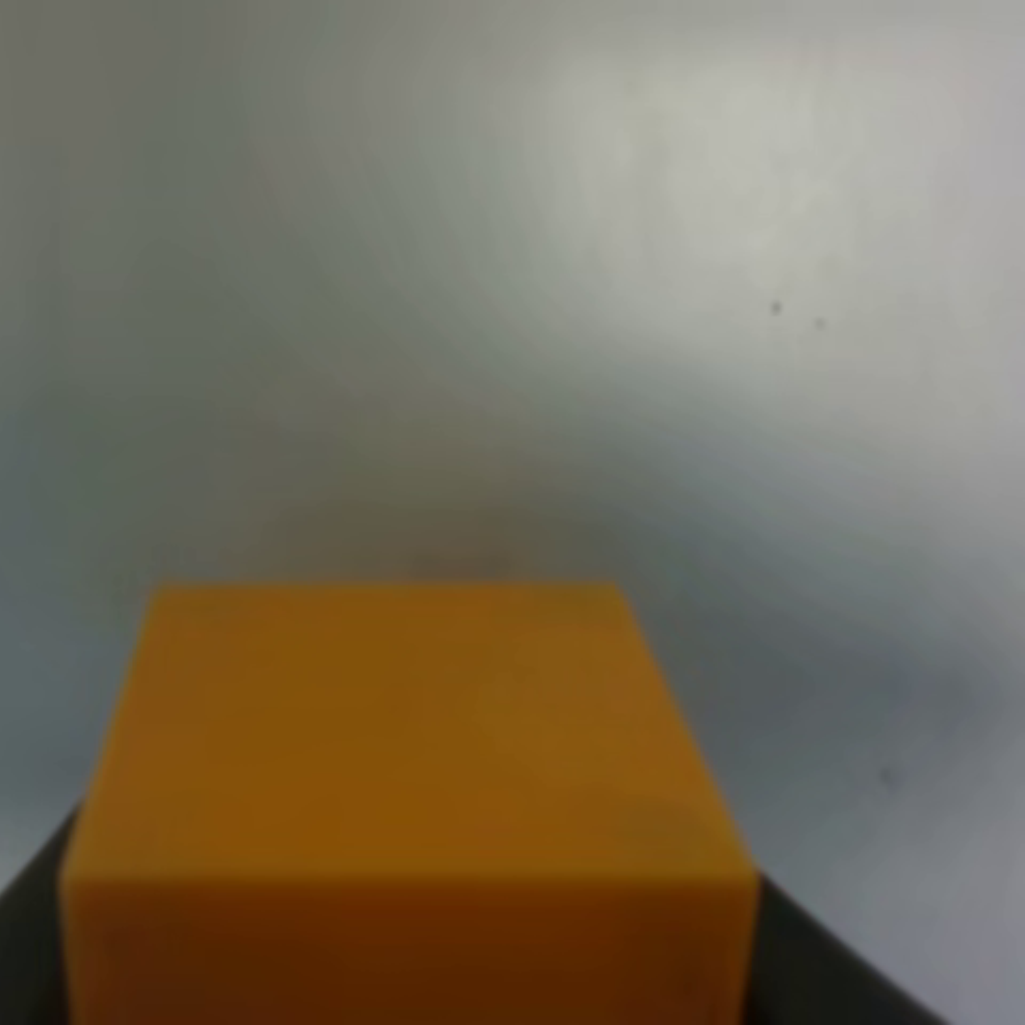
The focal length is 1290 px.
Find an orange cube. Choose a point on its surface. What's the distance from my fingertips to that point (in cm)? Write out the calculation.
Where the fingertips would meet: pixel (388, 836), depth ≈ 12.4 cm
Orange cube: pixel (406, 791), depth ≈ 7.8 cm
Ahead = object depth - fingertip depth = 7.8 - 12.4 = -4.6 cm
Right of the fingertips ≈ 0.0 cm
Down from the fingertips ≈ -1.4 cm
Distance = √(ahead² + right² + down²) = √((-4.6)² + 0.0² + (-1.4)²) = 4.8 cm
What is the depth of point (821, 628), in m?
0.130
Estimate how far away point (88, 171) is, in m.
0.119
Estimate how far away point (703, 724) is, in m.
0.135
